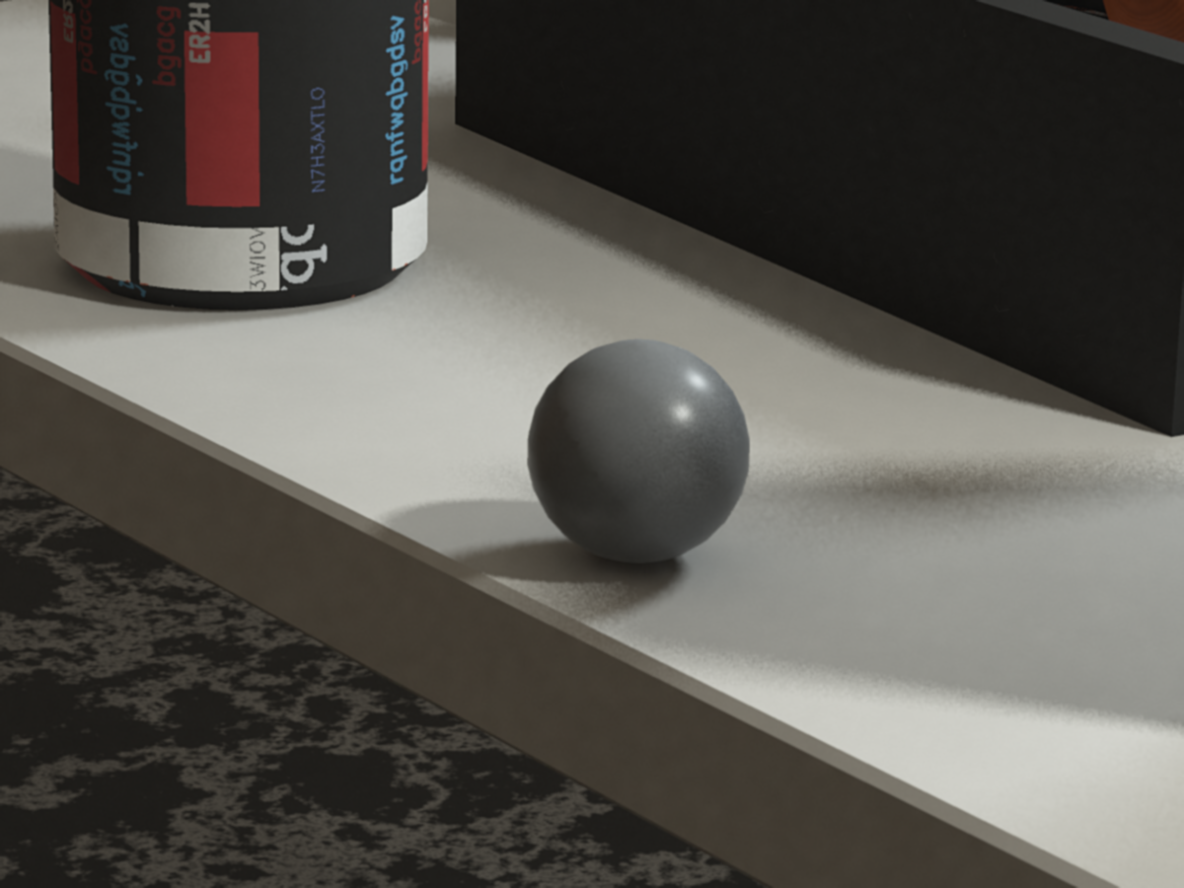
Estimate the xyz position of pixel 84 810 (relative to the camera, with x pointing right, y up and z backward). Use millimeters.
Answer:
(-332, -240, -2428)

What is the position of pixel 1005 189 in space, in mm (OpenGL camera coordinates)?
(87, 53, -777)

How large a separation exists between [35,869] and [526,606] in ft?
5.721

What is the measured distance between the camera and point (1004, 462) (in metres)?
0.723

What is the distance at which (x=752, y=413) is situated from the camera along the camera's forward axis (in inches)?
29.51

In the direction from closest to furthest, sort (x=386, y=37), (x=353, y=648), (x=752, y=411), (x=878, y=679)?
(x=878, y=679) → (x=353, y=648) → (x=752, y=411) → (x=386, y=37)

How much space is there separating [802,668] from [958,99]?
207mm

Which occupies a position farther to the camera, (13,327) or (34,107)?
(34,107)

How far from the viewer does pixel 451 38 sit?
3.569ft

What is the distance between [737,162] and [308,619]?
0.209 metres

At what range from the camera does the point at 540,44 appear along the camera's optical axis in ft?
3.082

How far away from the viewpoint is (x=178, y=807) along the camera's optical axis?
2435mm

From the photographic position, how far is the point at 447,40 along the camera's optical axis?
1085mm

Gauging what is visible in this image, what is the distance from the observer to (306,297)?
2.668 ft

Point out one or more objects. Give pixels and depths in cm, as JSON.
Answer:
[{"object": "ball", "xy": [638, 451], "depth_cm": 64.1}]

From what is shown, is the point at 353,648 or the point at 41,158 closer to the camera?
the point at 353,648

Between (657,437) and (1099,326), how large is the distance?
148 mm

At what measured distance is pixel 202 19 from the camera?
78.7cm
